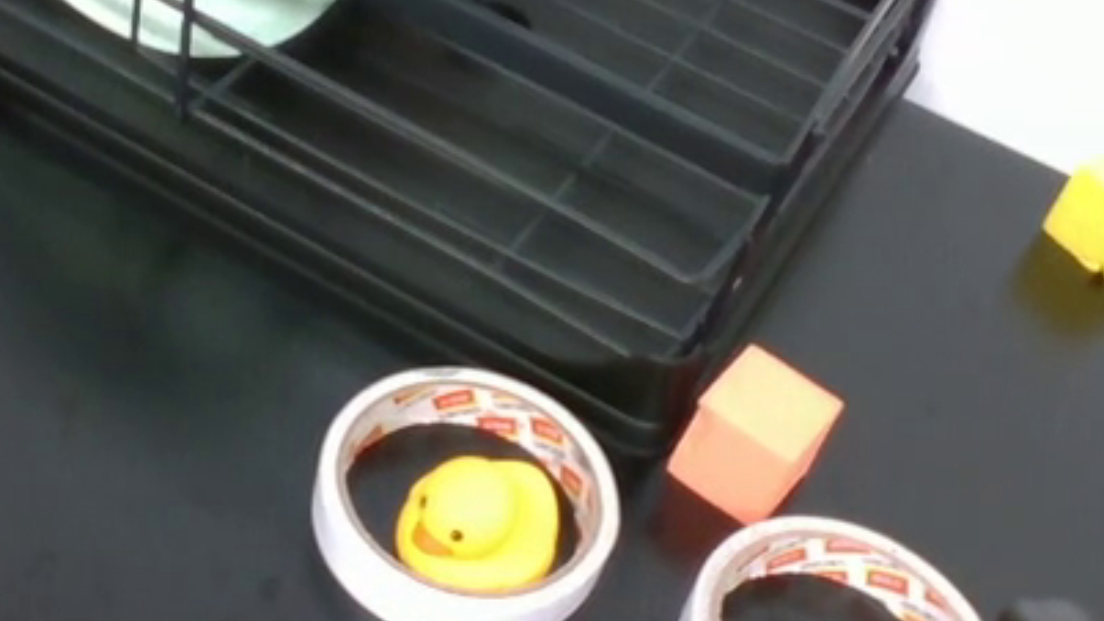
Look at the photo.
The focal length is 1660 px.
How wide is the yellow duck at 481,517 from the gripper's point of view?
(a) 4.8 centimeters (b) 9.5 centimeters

a

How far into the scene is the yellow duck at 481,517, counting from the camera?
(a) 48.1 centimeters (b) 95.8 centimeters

a

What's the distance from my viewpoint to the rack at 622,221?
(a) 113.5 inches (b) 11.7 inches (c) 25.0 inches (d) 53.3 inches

c

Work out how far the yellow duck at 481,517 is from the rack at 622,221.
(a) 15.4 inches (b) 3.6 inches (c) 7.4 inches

c

